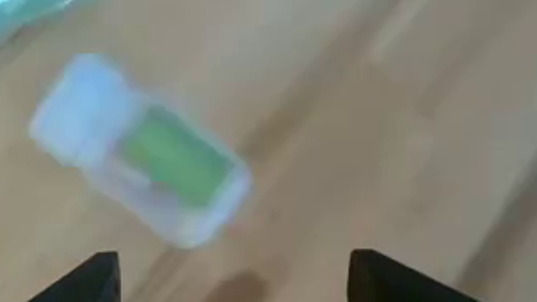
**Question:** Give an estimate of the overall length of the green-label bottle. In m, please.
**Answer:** ~0.063 m

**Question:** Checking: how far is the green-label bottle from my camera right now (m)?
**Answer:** ~0.163 m

